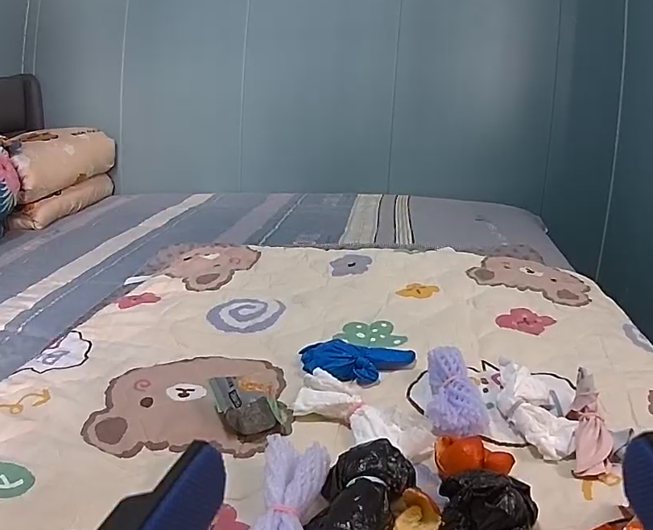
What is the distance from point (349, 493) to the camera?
34.0 centimetres

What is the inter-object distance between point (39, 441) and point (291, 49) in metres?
1.712

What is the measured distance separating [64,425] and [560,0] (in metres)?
1.943

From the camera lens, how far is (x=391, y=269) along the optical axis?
2.788ft

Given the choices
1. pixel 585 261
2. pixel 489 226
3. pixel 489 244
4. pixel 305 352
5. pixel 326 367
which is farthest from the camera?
pixel 585 261

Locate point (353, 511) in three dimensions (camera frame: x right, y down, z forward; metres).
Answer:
(0.014, 0.175, 0.322)

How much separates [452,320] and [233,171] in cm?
150.6

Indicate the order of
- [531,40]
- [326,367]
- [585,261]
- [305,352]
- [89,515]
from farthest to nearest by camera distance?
[585,261] → [531,40] → [305,352] → [326,367] → [89,515]

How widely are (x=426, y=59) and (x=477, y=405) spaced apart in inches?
61.88

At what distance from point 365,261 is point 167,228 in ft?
2.583

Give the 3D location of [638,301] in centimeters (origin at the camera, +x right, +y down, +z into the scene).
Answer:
(100.5, 10.9, 137.6)

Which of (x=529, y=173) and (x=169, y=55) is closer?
(x=529, y=173)

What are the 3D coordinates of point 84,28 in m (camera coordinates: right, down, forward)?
(-1.184, -1.105, 1.940)

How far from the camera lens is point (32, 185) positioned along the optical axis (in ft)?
4.827

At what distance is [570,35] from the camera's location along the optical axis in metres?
1.554

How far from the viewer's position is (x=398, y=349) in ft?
1.991

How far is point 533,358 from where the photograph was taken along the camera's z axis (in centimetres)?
56.3

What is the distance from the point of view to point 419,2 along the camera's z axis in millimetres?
1650

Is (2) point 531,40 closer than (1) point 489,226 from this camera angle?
No

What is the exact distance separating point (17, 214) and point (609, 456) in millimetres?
1830

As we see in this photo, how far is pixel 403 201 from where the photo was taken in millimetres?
1750

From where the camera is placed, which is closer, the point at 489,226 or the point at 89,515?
the point at 89,515

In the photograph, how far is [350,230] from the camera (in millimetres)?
1376
